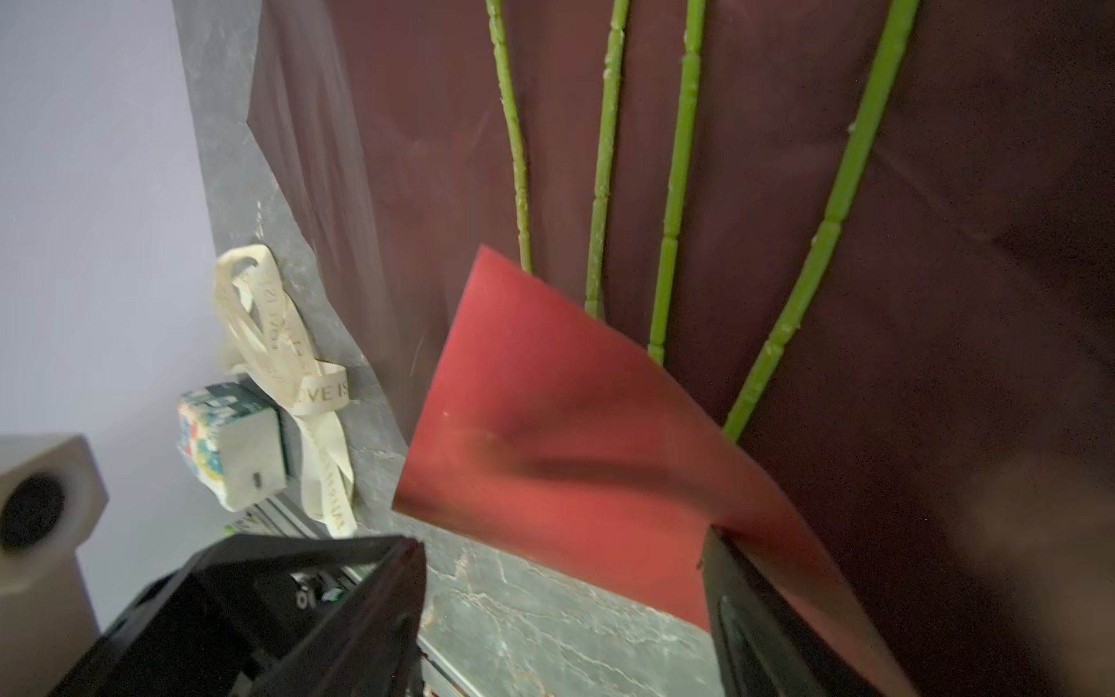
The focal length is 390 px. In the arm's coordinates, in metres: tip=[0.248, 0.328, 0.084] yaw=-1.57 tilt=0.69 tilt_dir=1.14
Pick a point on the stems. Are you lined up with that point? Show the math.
Stems: at (608, 152)
Spot straight below the gripper: (667, 445)
Gap right in the picture ≈ -0.025 m
Gap up in the picture ≈ 0.100 m
Picture right, in the arm's axes = (cos(yaw), sin(yaw)) = (cos(-1.57), sin(-1.57)) = (0.001, -1.000)
Picture up, in the arm's axes = (-sin(yaw), cos(yaw)) = (1.000, 0.001)
Move = gap right * picture right + gap up * picture up = -0.025 * (0.001, -1.000) + 0.100 * (1.000, 0.001) = (0.100, 0.025) m
Target = tip + move = (0.248, 0.328) + (0.100, 0.025) = (0.348, 0.353) m
Distance to move = sqrt(0.100^2 + 0.025^2) = 0.103 m
Lined up (within 0.02 m)? 0.103 >= 0.02, so no
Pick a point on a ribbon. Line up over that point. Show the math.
Ribbon: at (315, 387)
Spot straight below the gripper: (667, 445)
Gap right in the picture ≈ -0.248 m
Gap up in the picture ≈ -0.020 m, ignoring height (the point only appears above the landing spot because of the viewpoint)
Picture right, in the arm's axes = (cos(yaw), sin(yaw)) = (cos(-1.57), sin(-1.57)) = (0.001, -1.000)
Picture up, in the arm's axes = (-sin(yaw), cos(yaw)) = (1.000, 0.001)
Move = gap right * picture right + gap up * picture up = -0.248 * (0.001, -1.000) + (-0.020) * (1.000, 0.001) = (-0.020, 0.248) m
Target = tip + move = (0.248, 0.328) + (-0.020, 0.248) = (0.228, 0.576) m
Distance to move = sqrt((-0.020)^2 + 0.248^2) = 0.249 m
Lined up to begin with (within 0.02 m)? 0.249 >= 0.02, so no
